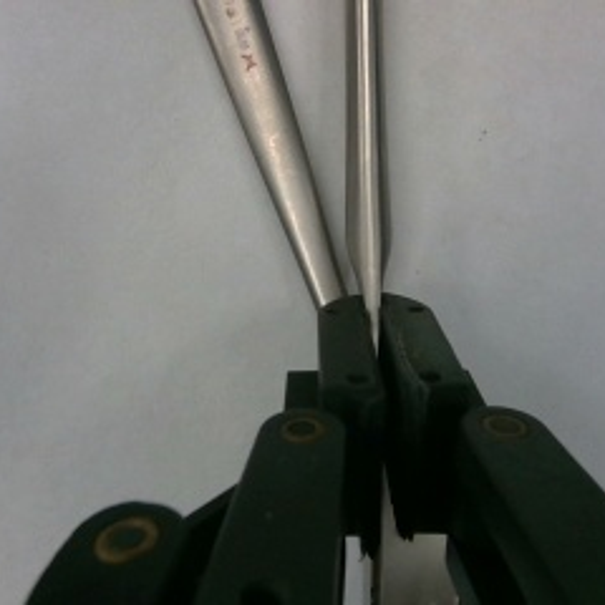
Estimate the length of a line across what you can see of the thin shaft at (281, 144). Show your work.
Real span ~ 1.1 cm
Endpoints: (254, 154), (301, 137)
Apparent span = sqrt((301 - 254)**2 + (154 - 137)**2) = 50 px
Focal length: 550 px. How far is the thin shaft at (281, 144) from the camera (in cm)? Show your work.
Distance from the camera = focal length * real span / apparent span = 550 * 1.1 / 50 = 12.1 cm
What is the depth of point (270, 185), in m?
0.12
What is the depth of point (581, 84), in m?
0.12
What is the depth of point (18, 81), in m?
0.11
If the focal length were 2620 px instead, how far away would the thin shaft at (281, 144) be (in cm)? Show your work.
Distance from the camera = focal length * real span / apparent span = 2620 * 1.1 / 50 = 57.6 cm
